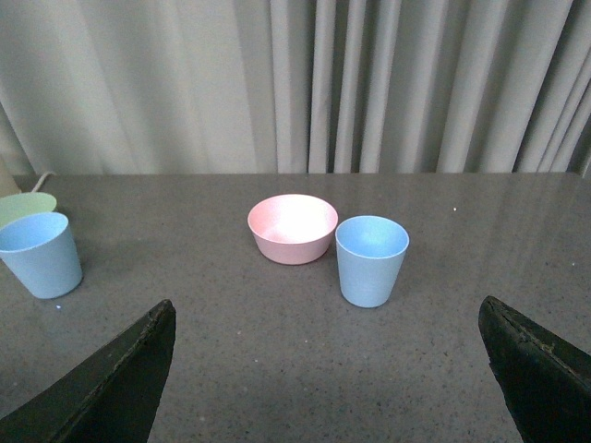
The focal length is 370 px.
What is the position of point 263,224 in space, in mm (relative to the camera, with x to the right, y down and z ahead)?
(-45, -2, 520)

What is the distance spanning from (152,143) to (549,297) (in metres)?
0.677

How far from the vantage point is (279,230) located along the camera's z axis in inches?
21.11

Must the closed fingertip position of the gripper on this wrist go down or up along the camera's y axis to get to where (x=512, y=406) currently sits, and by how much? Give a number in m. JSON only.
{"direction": "down", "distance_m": 0.021}

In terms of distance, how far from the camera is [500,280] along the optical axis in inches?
17.82

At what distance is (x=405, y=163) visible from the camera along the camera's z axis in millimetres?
709

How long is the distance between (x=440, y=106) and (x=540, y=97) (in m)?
0.161

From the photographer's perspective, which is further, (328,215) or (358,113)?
(358,113)

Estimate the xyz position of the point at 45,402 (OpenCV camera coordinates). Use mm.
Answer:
(-43, 31, 63)

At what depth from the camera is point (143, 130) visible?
683mm

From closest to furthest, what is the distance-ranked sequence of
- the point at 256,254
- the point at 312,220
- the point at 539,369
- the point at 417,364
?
the point at 539,369, the point at 417,364, the point at 256,254, the point at 312,220

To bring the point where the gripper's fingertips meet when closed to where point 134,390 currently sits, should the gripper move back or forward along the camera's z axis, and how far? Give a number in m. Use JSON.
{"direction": "back", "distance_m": 0.023}

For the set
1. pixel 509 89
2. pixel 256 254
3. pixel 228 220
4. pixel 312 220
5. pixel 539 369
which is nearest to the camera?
pixel 539 369

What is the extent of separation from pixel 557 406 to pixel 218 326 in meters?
0.356

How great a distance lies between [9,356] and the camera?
0.366m

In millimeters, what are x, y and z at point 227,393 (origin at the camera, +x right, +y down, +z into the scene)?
(-61, 152, 330)

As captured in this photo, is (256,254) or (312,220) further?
(312,220)

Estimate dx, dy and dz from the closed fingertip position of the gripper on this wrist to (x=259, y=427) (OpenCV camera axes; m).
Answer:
(-0.038, 0.146, 0.204)

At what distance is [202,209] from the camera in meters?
0.600

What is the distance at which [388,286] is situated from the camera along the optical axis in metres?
0.397

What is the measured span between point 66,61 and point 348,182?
0.528m

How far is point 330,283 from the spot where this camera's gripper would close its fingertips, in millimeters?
354

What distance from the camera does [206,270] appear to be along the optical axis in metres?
0.472

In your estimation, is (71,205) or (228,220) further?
(71,205)

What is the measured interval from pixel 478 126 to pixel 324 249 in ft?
1.330

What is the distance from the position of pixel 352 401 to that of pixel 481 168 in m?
0.567

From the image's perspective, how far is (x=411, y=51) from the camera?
1.936 feet
